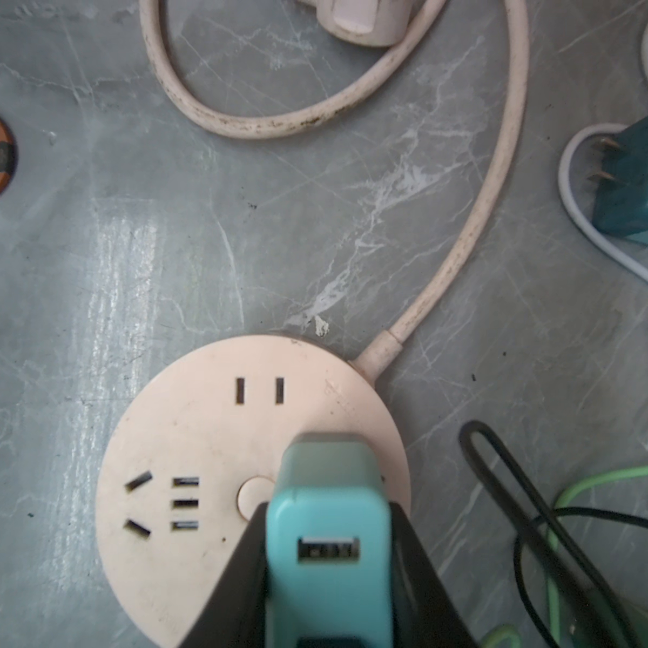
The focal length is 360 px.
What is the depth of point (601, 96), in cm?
16.4
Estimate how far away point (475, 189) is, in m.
0.157
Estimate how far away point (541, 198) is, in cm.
16.0
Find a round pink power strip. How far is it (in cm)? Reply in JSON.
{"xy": [207, 428], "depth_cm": 11.5}
